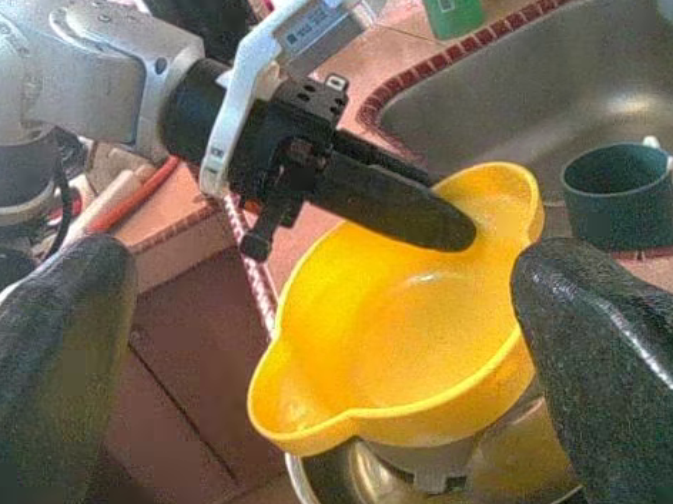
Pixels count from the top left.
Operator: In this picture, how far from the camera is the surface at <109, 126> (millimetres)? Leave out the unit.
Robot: 236
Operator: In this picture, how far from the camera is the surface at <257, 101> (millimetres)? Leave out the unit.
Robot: 217
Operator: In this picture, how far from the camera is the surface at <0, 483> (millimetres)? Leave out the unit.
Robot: 59
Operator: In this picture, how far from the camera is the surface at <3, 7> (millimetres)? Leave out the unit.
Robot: 208
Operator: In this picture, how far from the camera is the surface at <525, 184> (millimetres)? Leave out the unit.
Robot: 228
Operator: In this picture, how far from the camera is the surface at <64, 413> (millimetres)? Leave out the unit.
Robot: 71
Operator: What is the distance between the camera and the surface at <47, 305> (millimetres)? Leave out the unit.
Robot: 71
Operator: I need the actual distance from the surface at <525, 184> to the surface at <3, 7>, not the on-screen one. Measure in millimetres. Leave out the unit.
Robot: 214
